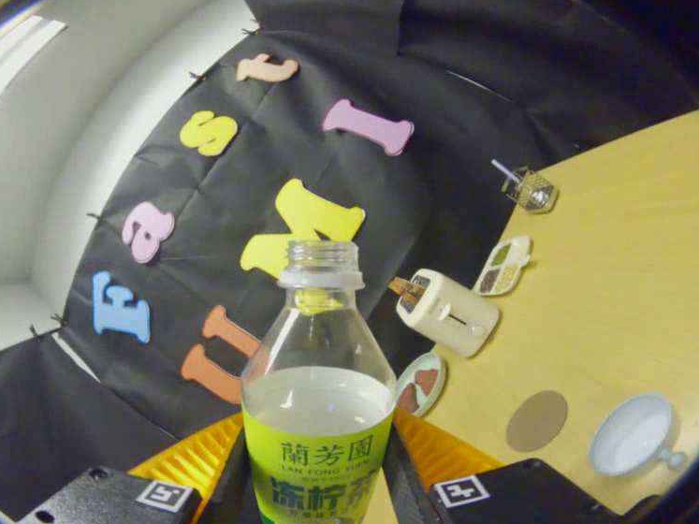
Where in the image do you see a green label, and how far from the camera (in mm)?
[317,485], 80 mm

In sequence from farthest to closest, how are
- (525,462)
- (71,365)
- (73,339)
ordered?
(73,339) > (71,365) > (525,462)

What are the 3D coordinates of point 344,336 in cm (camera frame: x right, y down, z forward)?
(-0.1, 2.9, 10.1)

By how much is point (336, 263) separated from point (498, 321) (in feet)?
1.959

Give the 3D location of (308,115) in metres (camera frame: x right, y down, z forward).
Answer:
(-0.127, -0.593, 0.932)

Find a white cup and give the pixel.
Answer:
(633, 434)

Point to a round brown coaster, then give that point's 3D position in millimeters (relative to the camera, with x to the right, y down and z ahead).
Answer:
[536, 420], at (267, 235, 294)

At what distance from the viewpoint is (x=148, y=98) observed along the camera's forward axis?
39.18 inches

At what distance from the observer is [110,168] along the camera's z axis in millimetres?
977

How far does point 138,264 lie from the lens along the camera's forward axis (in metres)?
0.918

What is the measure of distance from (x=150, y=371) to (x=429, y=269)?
3.373ft

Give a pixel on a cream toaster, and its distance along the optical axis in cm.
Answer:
(450,312), 53.8 cm

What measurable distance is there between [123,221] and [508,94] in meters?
1.579

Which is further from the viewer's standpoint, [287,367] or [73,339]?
[73,339]

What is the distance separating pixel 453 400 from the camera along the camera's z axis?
0.524m

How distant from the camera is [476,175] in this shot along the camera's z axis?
87.7 cm

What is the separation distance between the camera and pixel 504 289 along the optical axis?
1.984 feet

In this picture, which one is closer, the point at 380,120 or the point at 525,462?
the point at 525,462

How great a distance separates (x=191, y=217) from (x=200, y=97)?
637mm

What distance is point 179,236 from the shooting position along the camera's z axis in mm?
918

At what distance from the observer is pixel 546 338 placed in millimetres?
400
